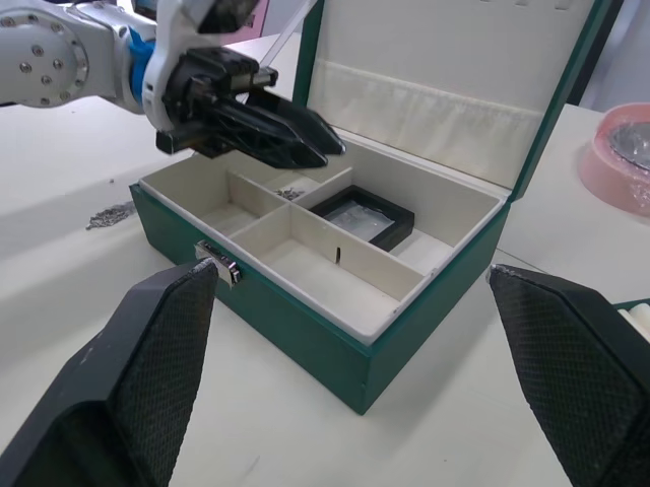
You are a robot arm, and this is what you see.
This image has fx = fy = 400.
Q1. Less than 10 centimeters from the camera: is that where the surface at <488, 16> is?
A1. no

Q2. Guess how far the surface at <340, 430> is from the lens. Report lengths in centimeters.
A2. Somewhere near 21.3 centimeters.

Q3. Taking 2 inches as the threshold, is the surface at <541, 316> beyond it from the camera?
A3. yes

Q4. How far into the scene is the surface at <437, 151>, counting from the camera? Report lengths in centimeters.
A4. Roughly 32.2 centimeters from the viewpoint.

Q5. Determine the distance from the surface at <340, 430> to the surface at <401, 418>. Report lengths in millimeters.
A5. Just about 35 millimeters.

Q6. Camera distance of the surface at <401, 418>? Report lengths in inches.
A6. Depth: 8.6 inches.

